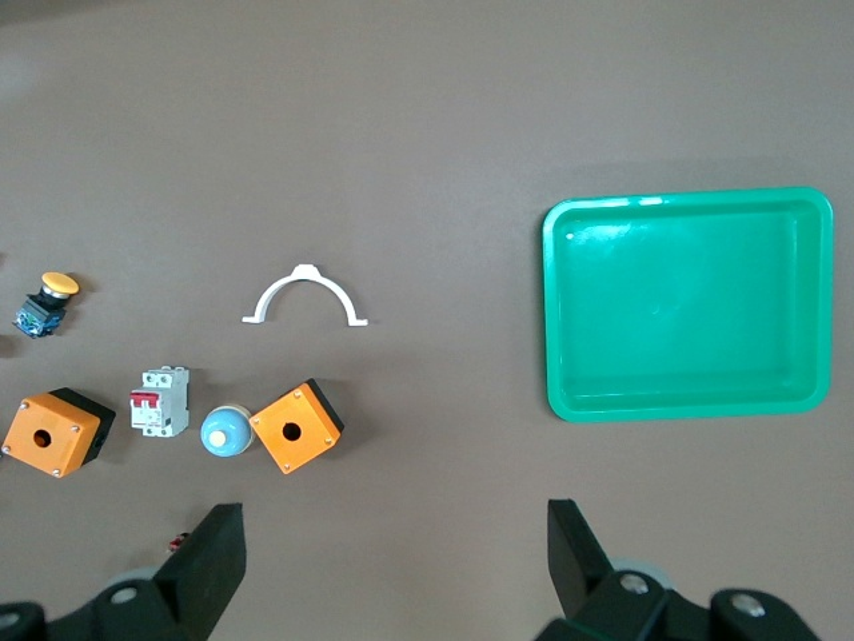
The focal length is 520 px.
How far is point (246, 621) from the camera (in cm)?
68.4
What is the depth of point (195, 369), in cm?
65.3
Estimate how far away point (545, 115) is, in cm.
61.2
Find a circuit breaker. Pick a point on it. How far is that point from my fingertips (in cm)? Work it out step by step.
Where the fingertips would meet: at (396, 510), depth ≈ 16.4 cm
Circuit breaker: at (158, 403), depth ≈ 58.8 cm
Forward = object depth - fingertip depth = 58.8 - 16.4 = 42.4 cm
Right of the fingertips ≈ -30.1 cm
Down from the fingertips ≈ 3.3 cm
Distance = √(forward² + right² + down²) = √(42.4² + (-30.1)² + 3.3²) = 52.1 cm
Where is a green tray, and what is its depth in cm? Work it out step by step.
Position in the image: (689, 299)
Edge pixels: (685, 194), (694, 416)
Span in pixels = √((694 - 685)² + (416 - 194)²) = 222 px
Physical span ≈ 26.1 cm
Distance from the camera = focal length × physical span / span in pixels = 520 × 26.1 / 222 = 61.1 cm
